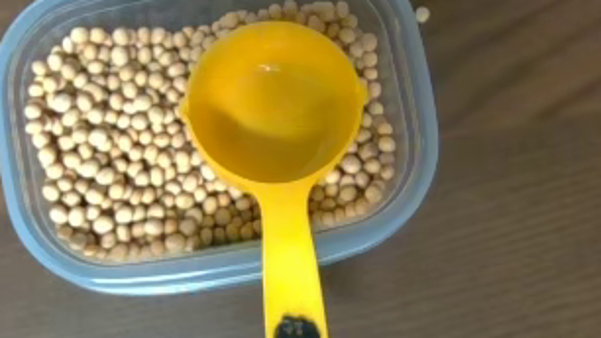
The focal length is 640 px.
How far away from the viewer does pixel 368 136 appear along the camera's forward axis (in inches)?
10.07

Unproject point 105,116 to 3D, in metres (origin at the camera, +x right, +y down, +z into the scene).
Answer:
(-0.078, -0.021, 0.252)

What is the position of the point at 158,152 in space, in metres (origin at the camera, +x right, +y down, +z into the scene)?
(-0.058, -0.007, 0.258)

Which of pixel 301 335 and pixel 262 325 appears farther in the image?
pixel 262 325

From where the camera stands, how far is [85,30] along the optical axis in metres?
0.250

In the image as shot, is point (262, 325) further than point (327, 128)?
Yes

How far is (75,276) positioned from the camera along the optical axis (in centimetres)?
22.2

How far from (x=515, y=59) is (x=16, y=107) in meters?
0.230

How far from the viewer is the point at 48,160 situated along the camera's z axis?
0.776ft

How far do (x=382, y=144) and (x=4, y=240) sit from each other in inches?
7.18

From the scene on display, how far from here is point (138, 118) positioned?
257 mm

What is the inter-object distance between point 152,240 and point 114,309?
0.227 feet

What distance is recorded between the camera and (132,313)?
0.292 meters

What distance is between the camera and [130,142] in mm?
254

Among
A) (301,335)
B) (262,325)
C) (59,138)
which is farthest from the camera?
(262,325)

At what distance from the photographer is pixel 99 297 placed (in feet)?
0.957

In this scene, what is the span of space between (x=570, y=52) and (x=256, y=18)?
0.524ft

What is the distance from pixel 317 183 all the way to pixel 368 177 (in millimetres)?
20

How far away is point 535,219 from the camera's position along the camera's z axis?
0.315m

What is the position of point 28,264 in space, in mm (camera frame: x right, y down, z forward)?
(-131, 45, 291)

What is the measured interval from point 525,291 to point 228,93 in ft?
0.560

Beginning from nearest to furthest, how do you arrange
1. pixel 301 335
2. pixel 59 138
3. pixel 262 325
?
1. pixel 301 335
2. pixel 59 138
3. pixel 262 325

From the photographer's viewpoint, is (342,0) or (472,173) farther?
(472,173)
